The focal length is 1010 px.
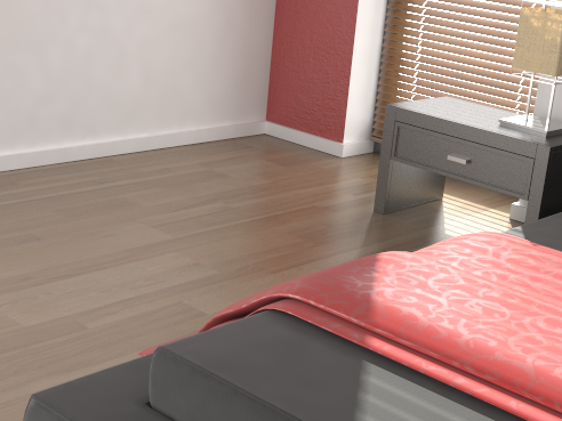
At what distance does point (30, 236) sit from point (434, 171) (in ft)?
4.66

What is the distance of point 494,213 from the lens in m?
4.00

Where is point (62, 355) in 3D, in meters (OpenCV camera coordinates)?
(-0.53, 0.35, 2.52)

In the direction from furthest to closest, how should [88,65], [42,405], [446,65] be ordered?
[446,65], [88,65], [42,405]

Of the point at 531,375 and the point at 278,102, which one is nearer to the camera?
the point at 531,375

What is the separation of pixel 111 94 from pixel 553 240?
2.18 m

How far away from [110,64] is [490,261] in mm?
2272

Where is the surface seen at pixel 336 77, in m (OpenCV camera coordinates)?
(0.25, -0.61, 4.62)

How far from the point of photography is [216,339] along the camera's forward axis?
1946mm

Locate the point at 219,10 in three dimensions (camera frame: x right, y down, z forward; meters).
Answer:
(-0.27, -0.90, 4.57)

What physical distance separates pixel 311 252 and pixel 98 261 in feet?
2.29

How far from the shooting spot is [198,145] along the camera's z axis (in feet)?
15.2

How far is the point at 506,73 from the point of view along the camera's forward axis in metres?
4.19

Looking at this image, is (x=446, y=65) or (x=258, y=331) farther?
(x=446, y=65)

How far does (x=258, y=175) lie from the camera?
424 centimetres

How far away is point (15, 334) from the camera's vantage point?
261cm

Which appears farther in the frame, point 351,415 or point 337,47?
point 337,47

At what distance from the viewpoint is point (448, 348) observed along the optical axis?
1.89 meters

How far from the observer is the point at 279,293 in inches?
84.2

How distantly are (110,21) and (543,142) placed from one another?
1832 mm

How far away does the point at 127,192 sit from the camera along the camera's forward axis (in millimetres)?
3850

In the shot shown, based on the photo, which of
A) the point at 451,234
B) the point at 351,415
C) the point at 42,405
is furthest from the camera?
the point at 451,234

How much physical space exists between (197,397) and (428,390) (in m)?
0.42
